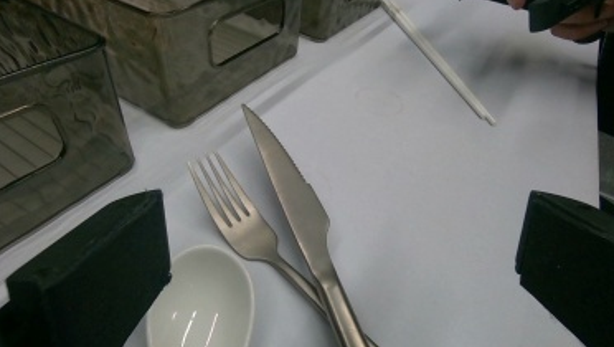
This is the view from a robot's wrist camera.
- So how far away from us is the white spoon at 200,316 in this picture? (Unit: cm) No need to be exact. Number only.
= 16
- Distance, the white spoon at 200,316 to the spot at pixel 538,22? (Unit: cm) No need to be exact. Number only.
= 29
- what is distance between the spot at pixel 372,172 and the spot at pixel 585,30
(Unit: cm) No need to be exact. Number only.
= 25
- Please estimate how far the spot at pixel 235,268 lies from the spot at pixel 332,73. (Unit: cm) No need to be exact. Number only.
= 21
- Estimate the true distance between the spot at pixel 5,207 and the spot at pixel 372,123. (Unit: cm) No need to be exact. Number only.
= 22
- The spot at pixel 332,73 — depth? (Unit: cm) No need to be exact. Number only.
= 32
